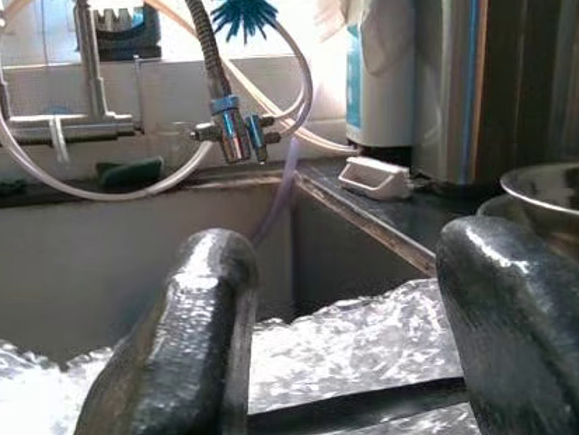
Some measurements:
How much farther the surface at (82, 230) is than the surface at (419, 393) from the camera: 17.0 inches.
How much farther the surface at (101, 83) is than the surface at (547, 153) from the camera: 4.4 inches.
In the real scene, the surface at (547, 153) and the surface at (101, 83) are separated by 16.8 inches, point to point.
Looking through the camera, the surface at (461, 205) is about 17.6 inches away.
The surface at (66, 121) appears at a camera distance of 22.5 inches.
